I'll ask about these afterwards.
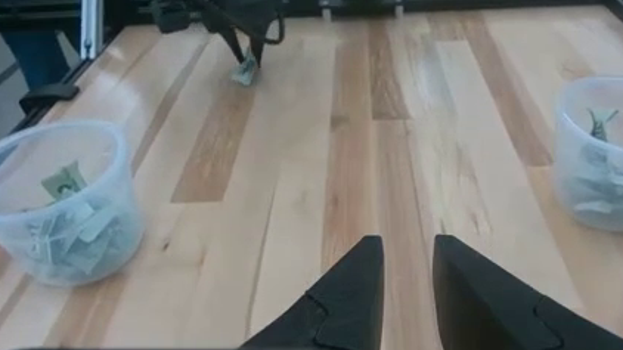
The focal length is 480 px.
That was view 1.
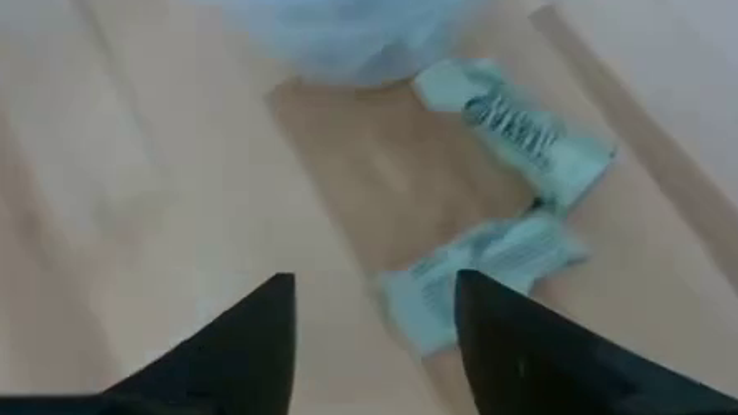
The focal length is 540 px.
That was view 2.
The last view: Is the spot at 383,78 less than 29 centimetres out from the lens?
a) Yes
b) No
a) Yes

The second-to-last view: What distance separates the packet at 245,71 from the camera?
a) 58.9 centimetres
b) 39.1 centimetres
a) 58.9 centimetres

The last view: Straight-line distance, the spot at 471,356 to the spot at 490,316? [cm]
1.3 centimetres

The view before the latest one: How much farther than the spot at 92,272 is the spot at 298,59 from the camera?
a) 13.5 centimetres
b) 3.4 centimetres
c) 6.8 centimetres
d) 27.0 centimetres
d) 27.0 centimetres

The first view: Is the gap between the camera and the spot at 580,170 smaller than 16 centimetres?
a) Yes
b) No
b) No

